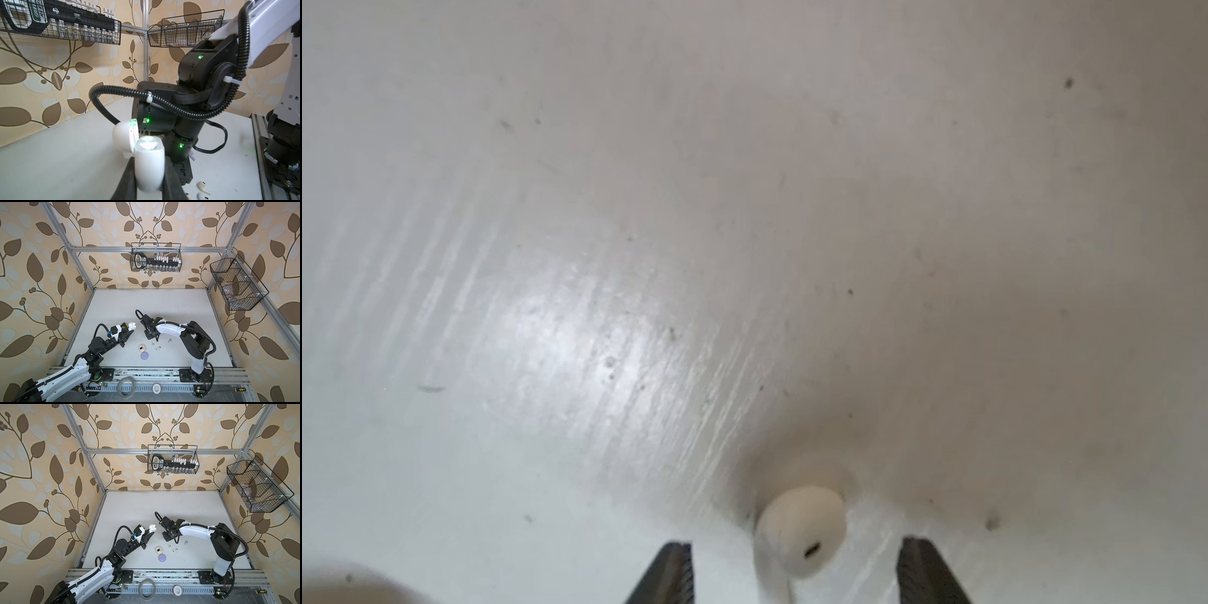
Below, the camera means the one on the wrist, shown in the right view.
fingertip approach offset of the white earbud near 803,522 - 1.2 cm
